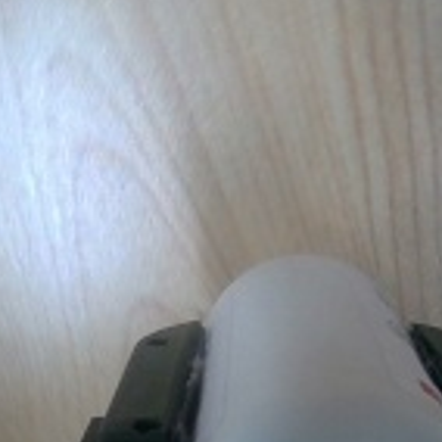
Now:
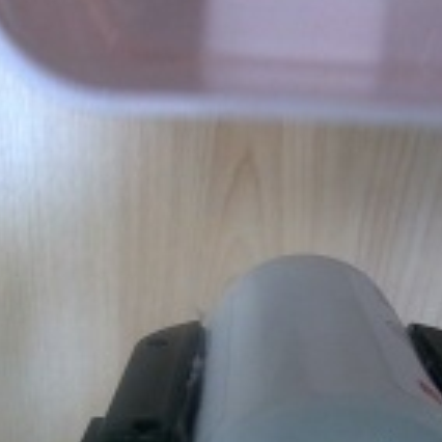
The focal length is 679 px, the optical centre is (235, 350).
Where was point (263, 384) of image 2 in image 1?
moved
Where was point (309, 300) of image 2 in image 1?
moved
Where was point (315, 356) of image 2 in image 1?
moved
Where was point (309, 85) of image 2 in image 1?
out of view
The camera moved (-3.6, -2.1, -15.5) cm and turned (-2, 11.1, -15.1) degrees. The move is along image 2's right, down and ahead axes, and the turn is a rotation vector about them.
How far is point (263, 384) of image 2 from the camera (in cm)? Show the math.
In image 1: it moved, so can't triangulate
Estimated depth: about 7.6 cm
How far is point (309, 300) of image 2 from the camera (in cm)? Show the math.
In image 1: it moved, so can't triangulate
Estimated depth: about 9.3 cm
